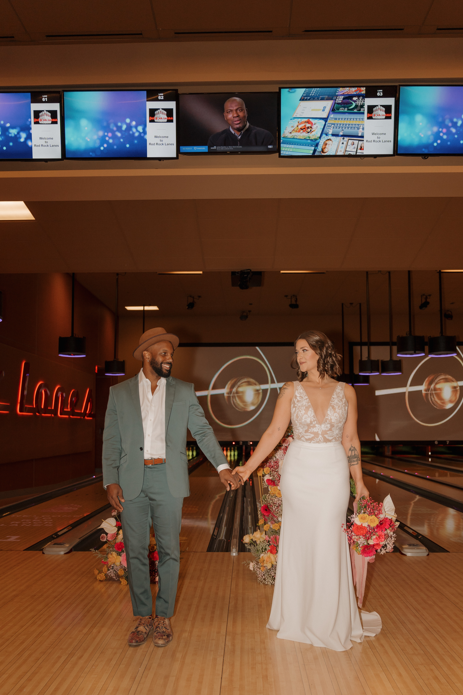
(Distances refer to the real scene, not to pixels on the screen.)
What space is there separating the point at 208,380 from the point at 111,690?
12.4 metres

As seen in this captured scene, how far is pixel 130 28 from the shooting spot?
402cm

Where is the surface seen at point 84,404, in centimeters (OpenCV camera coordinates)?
(-312, 121, 1184)

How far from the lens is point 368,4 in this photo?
377 cm

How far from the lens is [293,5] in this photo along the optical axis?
3.77 m

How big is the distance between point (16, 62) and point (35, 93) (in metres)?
0.47

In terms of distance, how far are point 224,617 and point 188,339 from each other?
1189 centimetres

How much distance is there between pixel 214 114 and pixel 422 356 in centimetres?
1205

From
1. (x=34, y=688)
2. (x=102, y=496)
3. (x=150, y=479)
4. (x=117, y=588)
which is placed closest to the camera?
(x=34, y=688)

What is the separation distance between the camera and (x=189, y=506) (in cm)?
674

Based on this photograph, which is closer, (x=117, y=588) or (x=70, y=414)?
(x=117, y=588)

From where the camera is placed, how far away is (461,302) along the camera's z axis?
12.5m

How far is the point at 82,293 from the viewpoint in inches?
458

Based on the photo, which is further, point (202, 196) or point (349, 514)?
point (349, 514)

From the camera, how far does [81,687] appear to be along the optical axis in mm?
2187

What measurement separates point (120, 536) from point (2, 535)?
76.0 inches

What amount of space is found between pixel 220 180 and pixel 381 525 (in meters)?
2.90

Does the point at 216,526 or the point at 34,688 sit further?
the point at 216,526

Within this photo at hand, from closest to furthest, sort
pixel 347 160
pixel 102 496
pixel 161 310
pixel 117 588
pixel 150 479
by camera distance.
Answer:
pixel 150 479, pixel 117 588, pixel 347 160, pixel 102 496, pixel 161 310

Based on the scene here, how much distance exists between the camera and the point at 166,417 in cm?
264

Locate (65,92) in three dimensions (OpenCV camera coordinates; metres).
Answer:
(-1.19, -1.83, 3.99)

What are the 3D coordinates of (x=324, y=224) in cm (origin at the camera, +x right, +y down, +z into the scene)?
(96, -128, 578)

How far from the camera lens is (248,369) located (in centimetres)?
1452
